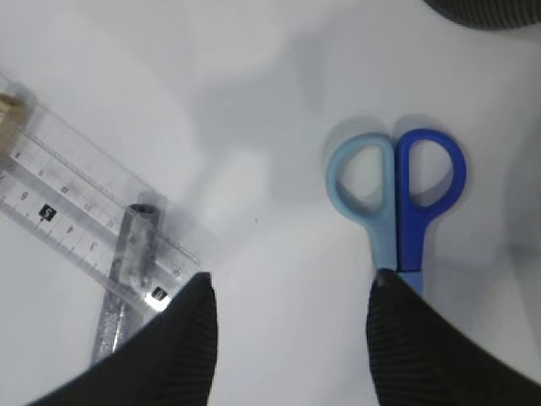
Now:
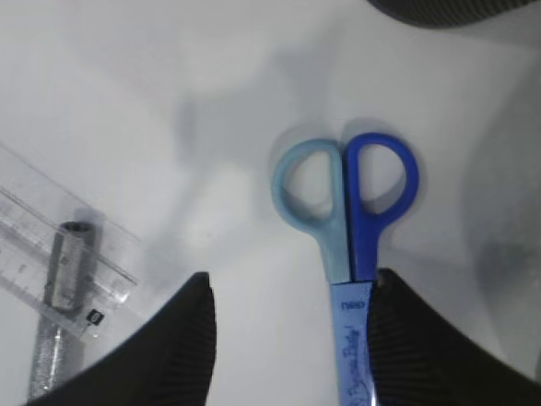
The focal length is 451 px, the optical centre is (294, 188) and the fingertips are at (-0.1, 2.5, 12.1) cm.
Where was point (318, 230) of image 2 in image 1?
[368, 221]
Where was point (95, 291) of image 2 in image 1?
[159, 269]
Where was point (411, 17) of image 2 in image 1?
[466, 18]
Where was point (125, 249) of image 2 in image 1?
[187, 230]
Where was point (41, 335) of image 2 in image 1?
[107, 310]
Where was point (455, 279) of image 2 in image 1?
[494, 273]
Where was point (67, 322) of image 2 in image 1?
[133, 298]
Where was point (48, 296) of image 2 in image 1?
[115, 273]
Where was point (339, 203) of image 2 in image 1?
[389, 196]
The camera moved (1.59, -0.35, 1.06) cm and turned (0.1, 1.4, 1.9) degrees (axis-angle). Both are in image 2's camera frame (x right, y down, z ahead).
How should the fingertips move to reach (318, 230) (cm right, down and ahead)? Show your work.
Match in image 1: (368, 221)
Lens distortion: small
Without the rotation = (368, 221) rotated by (-0.1, -1.4, -1.9) degrees = (358, 219)
Parallax in x = 358 - 318 = 40 px
Pixels from centre = 358 - 294 = 64 px
Depth = (focal length × move right - pixels from centre × move ahead) / parallax = (451 × 1.59 - 64 × 1.06) / 40 = (717.09 - 67.84) / 40 = 649.25 / 40 = 16.2 cm
Right of the camera = (x - centre x) × depth / focal length = (318 - 294) × 16.2 / 451 = 0.9 cm
Down from the camera = (y - centre y) × depth / focal length = (230 - 188) × 16.2 / 451 = 1.5 cm
From the fingertips = (right, down, depth) - fingertips = (0.9, 1.5, 16.2) - (-0.1, 2.5, 12.1) = (1.0, -1.0, 4.1) cm
Would closing now pinch that exact spot? no
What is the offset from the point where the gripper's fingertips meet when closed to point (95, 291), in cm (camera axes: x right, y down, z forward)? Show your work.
Match in image 1: (159, 269)
Lens distortion: small
Without the rotation = (159, 269) rotated by (-0.1, -1.4, -1.9) degrees = (150, 275)
Parallax in x = 150 - 95 = 55 px
Pixels from centre = 150 - 294 = -144 px
Depth = (focal length × move right - pixels from centre × move ahead) / parallax = (451 × 1.59 - (-144) × 1.06) / 55 = (717.09 - (-152.64)) / 55 = 869.73 / 55 = 15.8 cm
Right of the camera = (x - centre x) × depth / focal length = (95 - 294) × 15.8 / 451 = -7.0 cm
Down from the camera = (y - centre y) × depth / focal length = (291 - 188) × 15.8 / 451 = 3.6 cm
From the fingertips = (right, down, depth) - fingertips = (-7.0, 3.6, 15.8) - (-0.1, 2.5, 12.1) = (-6.9, 1.1, 3.7) cm
Would closing now pinch that exact spot? no
